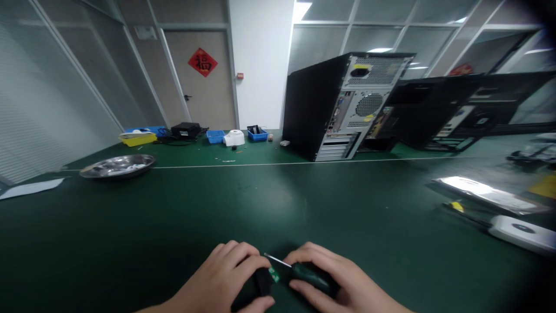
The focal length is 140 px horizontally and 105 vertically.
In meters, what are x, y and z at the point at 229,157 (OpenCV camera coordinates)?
(-0.210, 0.006, 0.569)

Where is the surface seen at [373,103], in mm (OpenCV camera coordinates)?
(281, -213, 475)

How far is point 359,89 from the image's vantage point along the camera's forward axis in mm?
433

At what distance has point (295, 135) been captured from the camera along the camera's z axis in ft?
2.64

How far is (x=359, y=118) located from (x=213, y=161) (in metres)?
0.56

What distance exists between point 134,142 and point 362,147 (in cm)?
116.5

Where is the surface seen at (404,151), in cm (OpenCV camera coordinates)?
(59.8, -3.0, 77.5)

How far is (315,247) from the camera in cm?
19.7

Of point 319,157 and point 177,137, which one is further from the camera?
point 177,137

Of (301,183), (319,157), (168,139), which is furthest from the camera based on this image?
(168,139)

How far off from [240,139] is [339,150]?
1.502 ft

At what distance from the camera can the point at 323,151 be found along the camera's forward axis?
558 mm

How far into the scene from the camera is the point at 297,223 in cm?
28.8

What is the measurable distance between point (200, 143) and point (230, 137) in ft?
0.63

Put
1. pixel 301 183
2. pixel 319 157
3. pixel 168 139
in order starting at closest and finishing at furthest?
pixel 301 183 → pixel 319 157 → pixel 168 139

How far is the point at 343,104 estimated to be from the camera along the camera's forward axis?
1.473ft

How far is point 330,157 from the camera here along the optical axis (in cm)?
59.2

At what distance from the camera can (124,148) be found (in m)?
0.59

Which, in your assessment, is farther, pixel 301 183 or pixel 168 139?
pixel 168 139

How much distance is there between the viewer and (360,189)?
1.393 feet

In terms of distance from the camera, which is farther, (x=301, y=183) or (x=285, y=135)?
(x=285, y=135)

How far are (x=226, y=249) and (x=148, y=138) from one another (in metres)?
0.85

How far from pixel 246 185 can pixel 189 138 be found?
0.61 metres
